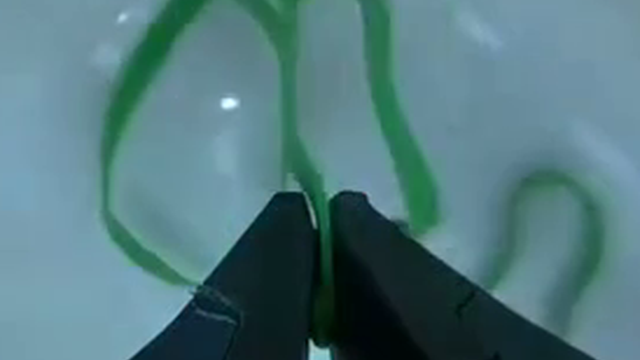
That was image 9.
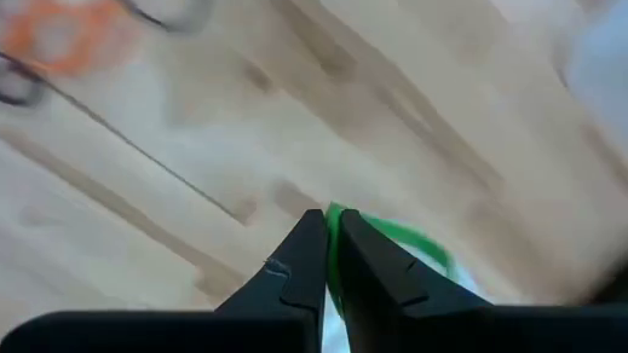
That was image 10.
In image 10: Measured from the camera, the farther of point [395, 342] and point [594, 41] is point [594, 41].
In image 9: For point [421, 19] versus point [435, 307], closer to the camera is point [435, 307].
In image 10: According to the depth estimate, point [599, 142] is 0.308 m from the camera.
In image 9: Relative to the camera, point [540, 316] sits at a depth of 0.175 m.
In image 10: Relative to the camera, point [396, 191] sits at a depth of 0.287 m.
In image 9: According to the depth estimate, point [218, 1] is 0.159 m from the camera.
